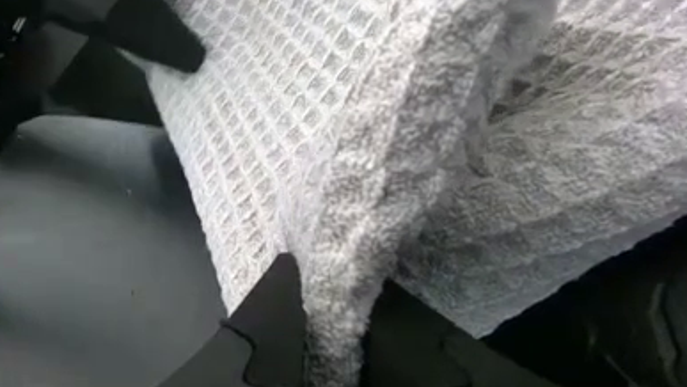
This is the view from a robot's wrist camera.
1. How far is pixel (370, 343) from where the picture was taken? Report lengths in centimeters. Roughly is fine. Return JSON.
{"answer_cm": 8}
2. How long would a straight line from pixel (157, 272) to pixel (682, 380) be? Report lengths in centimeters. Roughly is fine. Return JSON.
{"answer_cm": 15}
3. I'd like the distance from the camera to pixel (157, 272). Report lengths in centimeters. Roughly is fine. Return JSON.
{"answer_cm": 20}
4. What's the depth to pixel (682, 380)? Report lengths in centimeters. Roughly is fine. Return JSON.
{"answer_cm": 10}
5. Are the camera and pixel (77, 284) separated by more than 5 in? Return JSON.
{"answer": true}
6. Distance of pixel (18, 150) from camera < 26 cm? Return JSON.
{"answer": false}
